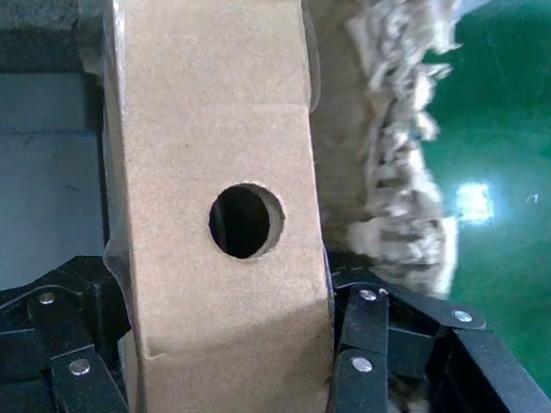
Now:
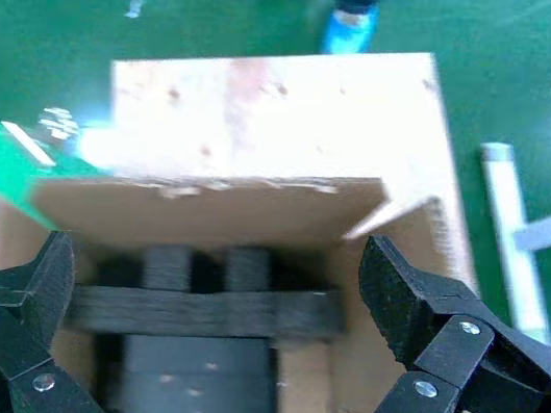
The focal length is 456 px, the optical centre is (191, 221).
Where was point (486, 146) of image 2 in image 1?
out of view
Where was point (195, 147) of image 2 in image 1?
out of view
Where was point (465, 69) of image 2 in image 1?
out of view
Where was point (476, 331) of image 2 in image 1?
on the gripper
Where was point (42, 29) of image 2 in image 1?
out of view
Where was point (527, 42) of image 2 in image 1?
out of view
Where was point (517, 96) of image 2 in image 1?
out of view
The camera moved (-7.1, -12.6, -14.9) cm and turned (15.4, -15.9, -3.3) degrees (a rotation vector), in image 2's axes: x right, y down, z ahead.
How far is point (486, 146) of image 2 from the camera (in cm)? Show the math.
Same point in image 1: out of view, so can't triangulate
Depth ≈ 111.6 cm
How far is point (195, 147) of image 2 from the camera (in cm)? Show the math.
Same point in image 1: out of view, so can't triangulate
Depth ≈ 94.8 cm
